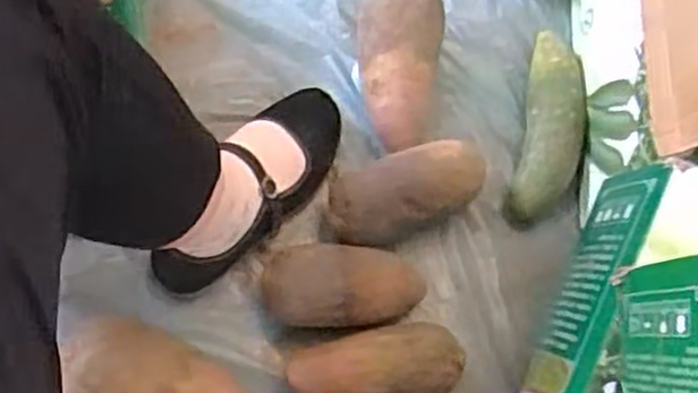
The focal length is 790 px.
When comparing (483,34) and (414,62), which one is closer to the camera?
(414,62)

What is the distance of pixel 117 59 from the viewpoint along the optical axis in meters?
0.38

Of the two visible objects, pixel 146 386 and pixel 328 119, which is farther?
pixel 328 119

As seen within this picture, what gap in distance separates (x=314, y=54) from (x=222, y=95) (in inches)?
4.19

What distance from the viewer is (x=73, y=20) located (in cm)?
35.6

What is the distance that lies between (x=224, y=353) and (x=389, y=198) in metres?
0.20

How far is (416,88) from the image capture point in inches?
29.75

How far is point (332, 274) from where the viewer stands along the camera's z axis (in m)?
0.68

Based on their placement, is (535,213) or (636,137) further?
(535,213)

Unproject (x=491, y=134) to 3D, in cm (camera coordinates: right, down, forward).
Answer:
(14.9, -6.6, 84.7)

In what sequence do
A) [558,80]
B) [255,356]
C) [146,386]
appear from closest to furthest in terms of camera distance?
[146,386] → [255,356] → [558,80]

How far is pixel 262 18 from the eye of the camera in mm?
835

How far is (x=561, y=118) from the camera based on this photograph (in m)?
0.78

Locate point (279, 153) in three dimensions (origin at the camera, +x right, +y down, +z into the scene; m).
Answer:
(-0.063, -0.039, 0.706)

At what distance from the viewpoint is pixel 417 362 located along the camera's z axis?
670 millimetres

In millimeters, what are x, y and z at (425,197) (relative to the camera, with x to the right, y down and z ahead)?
(67, 1, 710)

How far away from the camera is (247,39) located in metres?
0.83

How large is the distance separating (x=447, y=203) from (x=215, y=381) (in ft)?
0.84

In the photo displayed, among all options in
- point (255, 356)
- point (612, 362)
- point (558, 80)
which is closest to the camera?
point (612, 362)

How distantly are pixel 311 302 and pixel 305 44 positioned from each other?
0.29m

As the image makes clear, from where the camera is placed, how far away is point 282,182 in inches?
27.82

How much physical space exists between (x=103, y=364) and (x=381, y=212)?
26.7 centimetres

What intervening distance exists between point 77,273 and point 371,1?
0.40m
